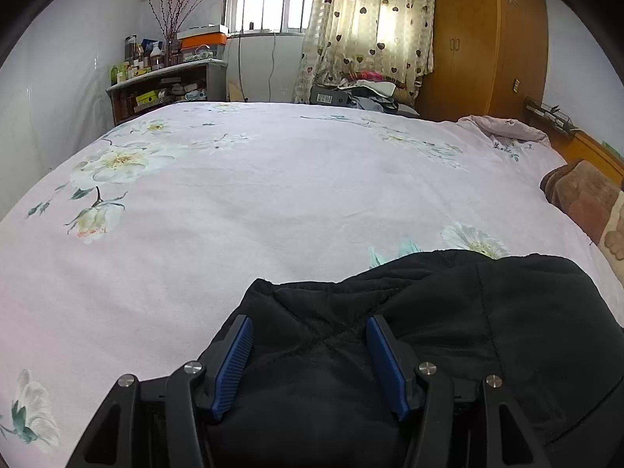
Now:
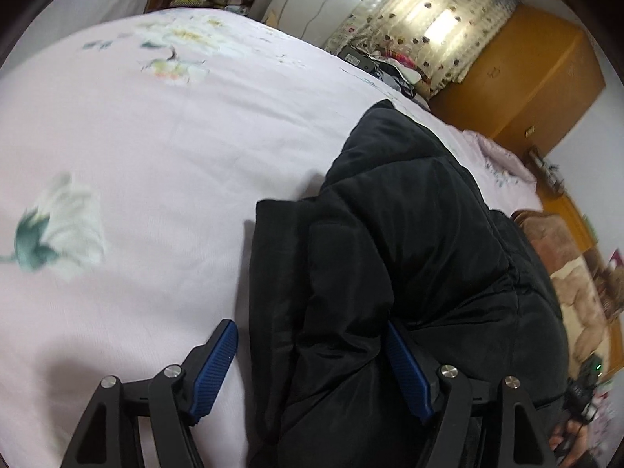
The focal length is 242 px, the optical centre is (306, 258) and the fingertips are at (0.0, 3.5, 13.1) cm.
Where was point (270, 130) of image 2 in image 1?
[180, 262]
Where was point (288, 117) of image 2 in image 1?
[208, 229]
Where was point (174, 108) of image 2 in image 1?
[88, 273]
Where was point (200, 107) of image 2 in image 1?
[111, 262]
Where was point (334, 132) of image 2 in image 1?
[271, 219]
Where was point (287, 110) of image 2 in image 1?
[208, 219]
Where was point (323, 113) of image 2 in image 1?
[258, 197]
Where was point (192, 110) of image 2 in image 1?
[103, 270]
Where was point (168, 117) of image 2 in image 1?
[82, 289]
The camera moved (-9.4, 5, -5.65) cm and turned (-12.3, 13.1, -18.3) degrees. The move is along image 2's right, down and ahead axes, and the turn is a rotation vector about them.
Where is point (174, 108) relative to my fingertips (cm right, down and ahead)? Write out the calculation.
Same point in image 1: (88, 273)
Lens distortion: too large to triangulate
Depth ~ 14.5 cm
Right of the camera ~ -10.7 cm
Down from the camera ~ -12.1 cm
From the fingertips = (right, down, depth) - fingertips = (-10.7, -12.1, 14.5) - (0.0, 3.5, 13.1) = (-10.7, -15.6, 1.4) cm
Between the fingers? no
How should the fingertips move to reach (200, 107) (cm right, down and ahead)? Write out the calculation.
Same point in image 1: (111, 262)
Lens distortion: too large to triangulate
Depth ~ 16.1 cm
Right of the camera ~ -9.0 cm
Down from the camera ~ -12.8 cm
From the fingertips = (right, down, depth) - fingertips = (-9.0, -12.8, 16.1) - (0.0, 3.5, 13.1) = (-9.0, -16.3, 3.0) cm
Between the fingers? no
